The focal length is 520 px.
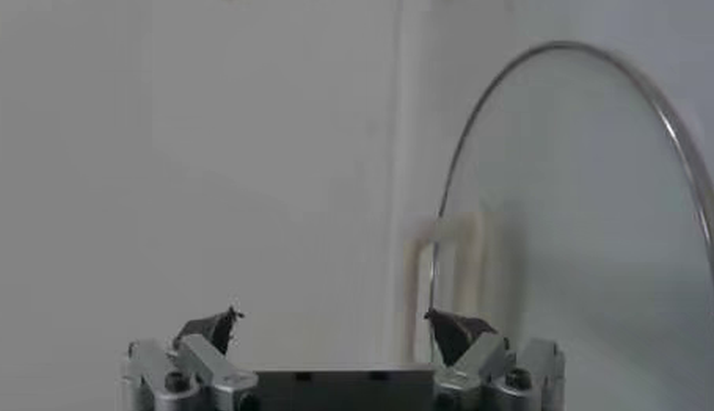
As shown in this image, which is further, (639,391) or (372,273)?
(372,273)

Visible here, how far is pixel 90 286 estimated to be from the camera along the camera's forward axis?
58.8 cm

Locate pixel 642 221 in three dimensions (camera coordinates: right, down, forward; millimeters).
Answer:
(105, 6, 203)

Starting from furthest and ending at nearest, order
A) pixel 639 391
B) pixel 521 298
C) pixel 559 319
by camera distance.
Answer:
1. pixel 521 298
2. pixel 559 319
3. pixel 639 391

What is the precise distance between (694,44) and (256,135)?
1.680 ft

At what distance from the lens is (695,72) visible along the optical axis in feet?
0.610

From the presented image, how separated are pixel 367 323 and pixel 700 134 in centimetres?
51.5

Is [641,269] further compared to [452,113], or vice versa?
[452,113]

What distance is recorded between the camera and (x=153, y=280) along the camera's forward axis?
1.983 ft

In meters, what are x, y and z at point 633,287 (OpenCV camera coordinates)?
(0.103, 0.031, 0.205)

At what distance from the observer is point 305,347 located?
642 mm

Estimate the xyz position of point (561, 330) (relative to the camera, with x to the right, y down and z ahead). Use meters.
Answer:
(0.094, 0.058, 0.250)

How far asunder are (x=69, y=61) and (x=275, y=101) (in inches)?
9.98

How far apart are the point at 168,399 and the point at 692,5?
0.214 meters

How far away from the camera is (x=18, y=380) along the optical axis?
567mm

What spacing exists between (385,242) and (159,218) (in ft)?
0.922

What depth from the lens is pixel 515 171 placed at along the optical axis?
0.302 m

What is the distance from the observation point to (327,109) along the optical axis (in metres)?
0.659

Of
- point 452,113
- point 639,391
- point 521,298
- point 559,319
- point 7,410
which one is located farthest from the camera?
point 7,410

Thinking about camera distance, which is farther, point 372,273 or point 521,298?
point 372,273

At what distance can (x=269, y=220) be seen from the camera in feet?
2.094

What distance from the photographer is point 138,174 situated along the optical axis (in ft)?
1.985
